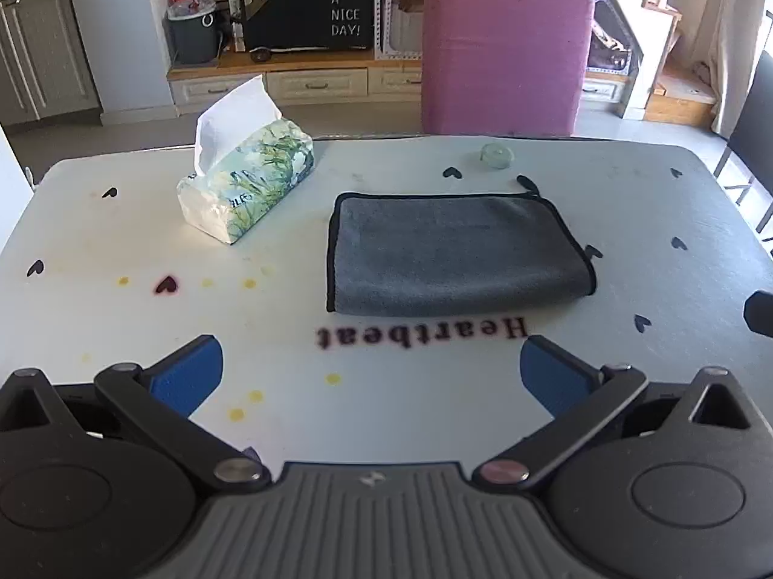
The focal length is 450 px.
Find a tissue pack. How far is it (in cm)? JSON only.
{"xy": [222, 201], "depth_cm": 49.4}
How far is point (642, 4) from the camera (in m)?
1.76
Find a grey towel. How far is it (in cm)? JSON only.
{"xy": [404, 256], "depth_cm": 50.8}
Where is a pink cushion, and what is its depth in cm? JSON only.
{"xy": [504, 43], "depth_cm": 171.6}
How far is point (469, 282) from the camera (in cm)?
47.7
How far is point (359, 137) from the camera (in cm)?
70.2
